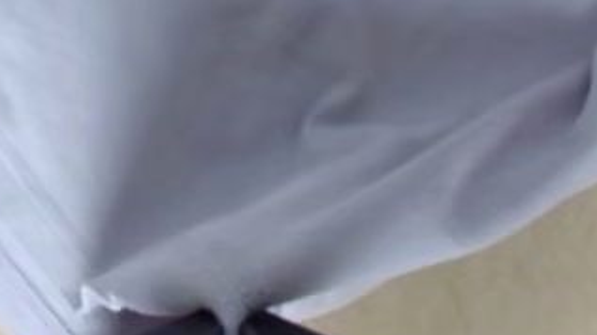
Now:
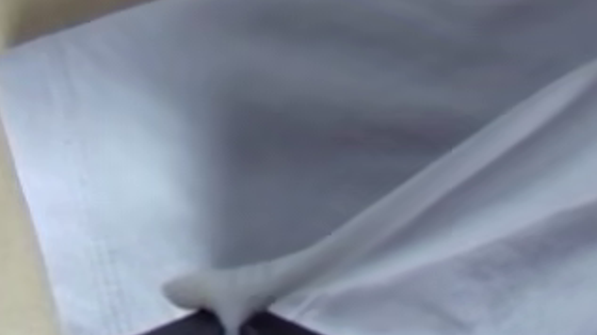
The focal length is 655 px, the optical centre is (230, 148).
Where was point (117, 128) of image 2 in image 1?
out of view
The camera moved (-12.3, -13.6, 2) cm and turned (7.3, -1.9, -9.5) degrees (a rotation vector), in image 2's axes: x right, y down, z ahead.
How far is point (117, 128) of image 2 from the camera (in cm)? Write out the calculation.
Same point in image 1: out of view, so can't triangulate
Estimated depth ≈ 17.4 cm
